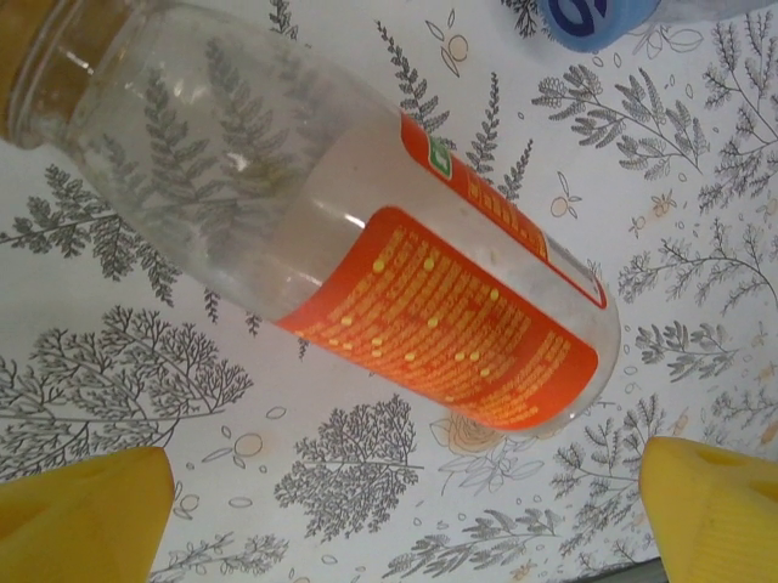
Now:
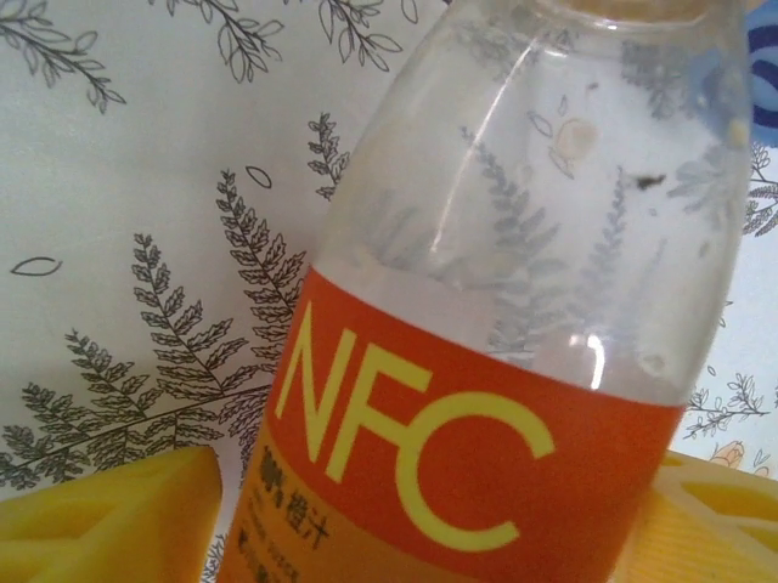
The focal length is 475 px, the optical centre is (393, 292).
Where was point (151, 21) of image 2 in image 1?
out of view
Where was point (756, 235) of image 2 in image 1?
[597, 147]
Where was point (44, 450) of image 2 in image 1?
[57, 222]
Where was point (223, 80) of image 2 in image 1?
out of view
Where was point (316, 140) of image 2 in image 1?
[275, 13]
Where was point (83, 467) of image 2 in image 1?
[85, 243]
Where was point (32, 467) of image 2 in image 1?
[46, 235]
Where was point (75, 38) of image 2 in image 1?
out of view
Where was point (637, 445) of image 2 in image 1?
on the gripper
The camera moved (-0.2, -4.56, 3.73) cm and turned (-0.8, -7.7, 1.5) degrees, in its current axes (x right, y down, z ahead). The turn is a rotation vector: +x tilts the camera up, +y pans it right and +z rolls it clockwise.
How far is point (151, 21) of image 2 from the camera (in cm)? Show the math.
Match in image 1: out of view, so can't triangulate
Depth by eye ≈ 7.2 cm
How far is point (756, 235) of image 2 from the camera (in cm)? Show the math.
Match in image 1: (597, 147)
Lens distortion: small
Without the rotation = (597, 147) rotated by (0.8, 7.7, -1.5) degrees = (675, 123)
Shift in y = 123 - 235 = -112 px
Pixels from centre = 123 - 292 = -169 px
Depth = (focal length * move down - pixels from centre * move ahead) / shift = (475 * (-4.56) - (-169) * 3.73) / (-112) = (-2166 - (-630.37)) / (-112) = -1535.63 / (-112) = 13.7 cm
